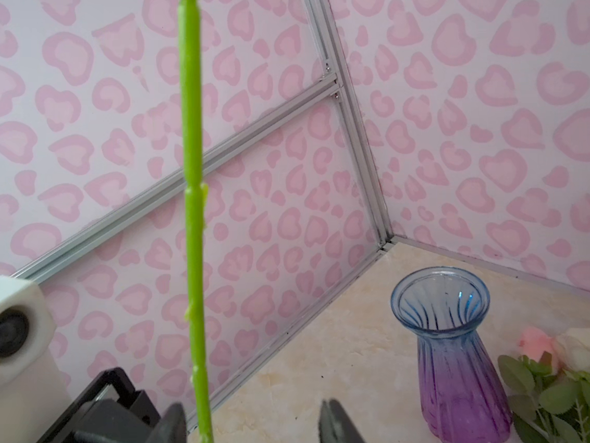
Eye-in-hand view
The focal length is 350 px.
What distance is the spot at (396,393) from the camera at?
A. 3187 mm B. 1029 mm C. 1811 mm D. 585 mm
D.
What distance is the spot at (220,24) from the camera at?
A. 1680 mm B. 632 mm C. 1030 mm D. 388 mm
B.
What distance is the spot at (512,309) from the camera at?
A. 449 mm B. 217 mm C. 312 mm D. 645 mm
D.
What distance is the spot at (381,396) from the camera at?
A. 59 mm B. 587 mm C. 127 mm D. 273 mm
B.
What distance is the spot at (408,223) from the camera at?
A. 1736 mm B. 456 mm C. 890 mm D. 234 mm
C.
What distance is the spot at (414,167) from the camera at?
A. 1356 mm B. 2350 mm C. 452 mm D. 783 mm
D.
